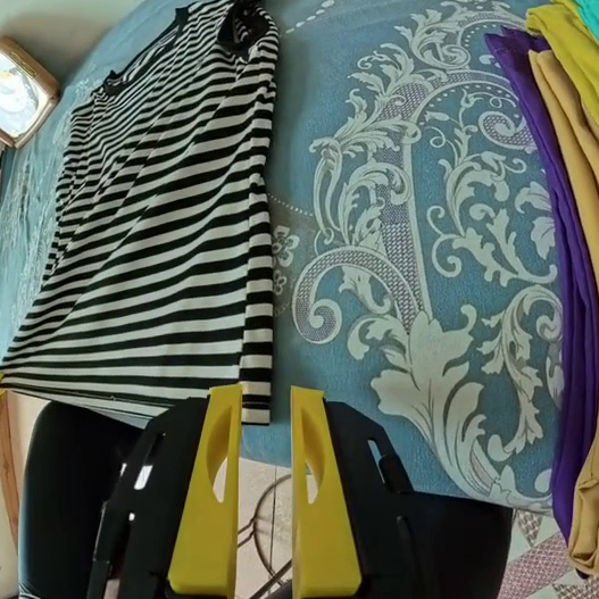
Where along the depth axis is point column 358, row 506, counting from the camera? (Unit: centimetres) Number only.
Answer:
6.5
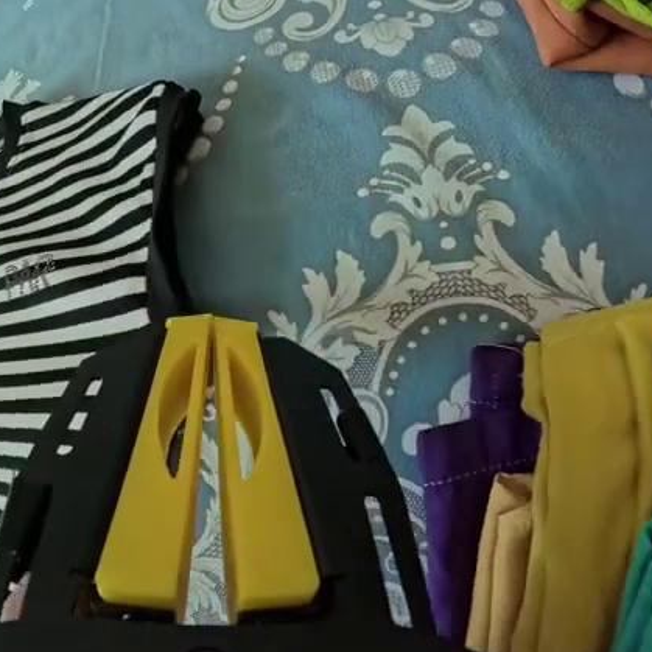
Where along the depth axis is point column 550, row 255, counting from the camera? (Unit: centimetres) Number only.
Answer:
21.2
